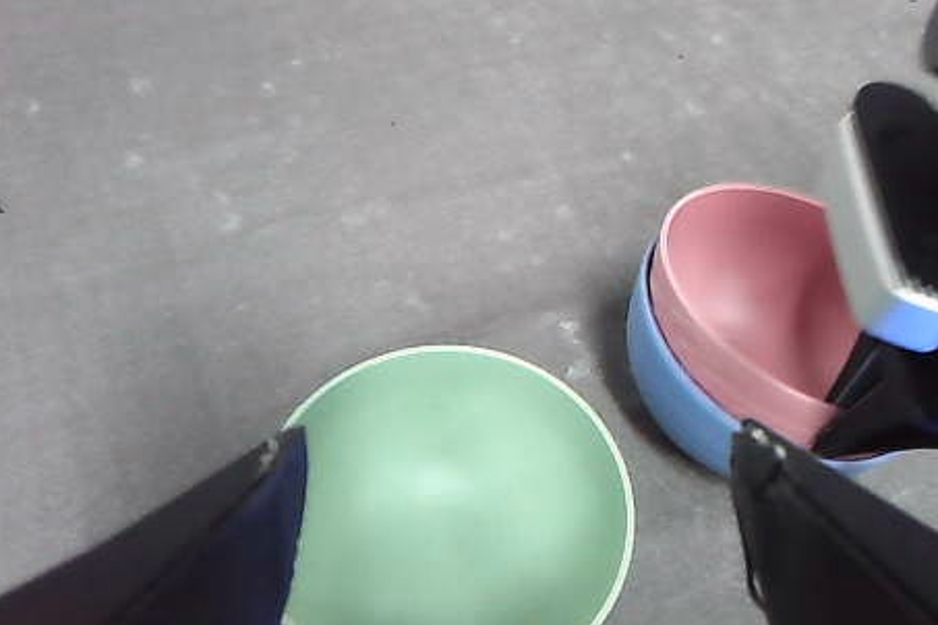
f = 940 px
the blue bowl at (x=663, y=390) offset from the jaw tips along pointing direction: 10.3 inches
the red bowl at (x=756, y=286) fingertip range: 14.9 inches
required lateral move for the blue bowl at (x=663, y=390): Right
